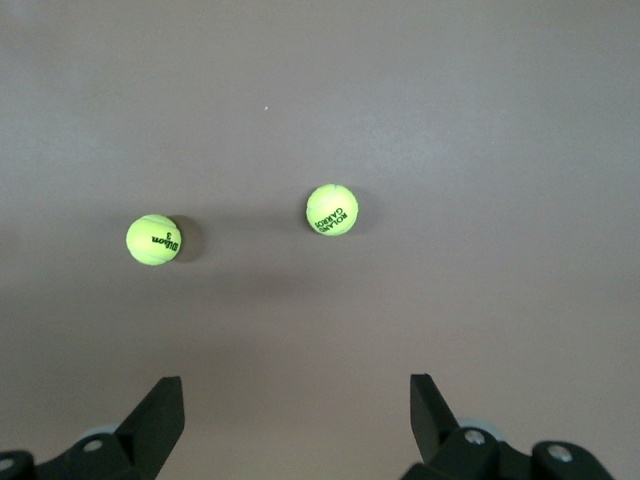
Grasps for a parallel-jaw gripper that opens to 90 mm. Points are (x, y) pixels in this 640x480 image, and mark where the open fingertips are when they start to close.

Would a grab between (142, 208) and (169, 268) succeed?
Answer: Yes

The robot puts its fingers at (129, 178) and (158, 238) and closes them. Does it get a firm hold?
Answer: No

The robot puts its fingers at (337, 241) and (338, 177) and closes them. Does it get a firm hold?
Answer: Yes

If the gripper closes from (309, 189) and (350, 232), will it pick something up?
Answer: Yes

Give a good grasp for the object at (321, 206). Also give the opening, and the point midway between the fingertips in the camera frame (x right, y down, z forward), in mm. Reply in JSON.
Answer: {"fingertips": [[299, 212], [364, 207]], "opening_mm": 88, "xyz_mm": [13, -42, 518]}

